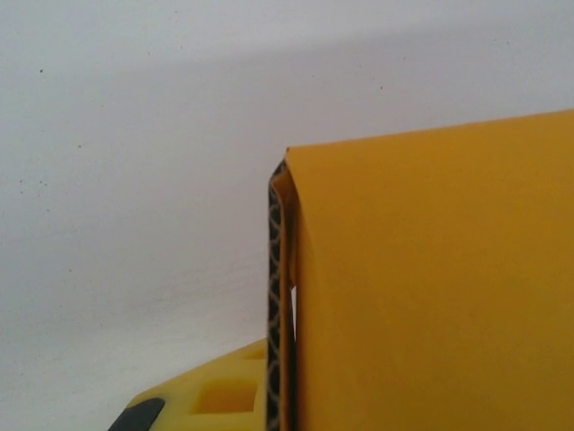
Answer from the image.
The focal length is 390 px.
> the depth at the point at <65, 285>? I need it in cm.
That's 19.1 cm.
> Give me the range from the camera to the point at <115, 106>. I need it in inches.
It's about 8.6 in away.
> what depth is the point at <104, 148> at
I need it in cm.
21.3 cm, roughly.
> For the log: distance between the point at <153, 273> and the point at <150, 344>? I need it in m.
Looks like 0.034 m.
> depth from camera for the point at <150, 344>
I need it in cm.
Looks like 18.8 cm.
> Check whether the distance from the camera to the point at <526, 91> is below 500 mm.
yes
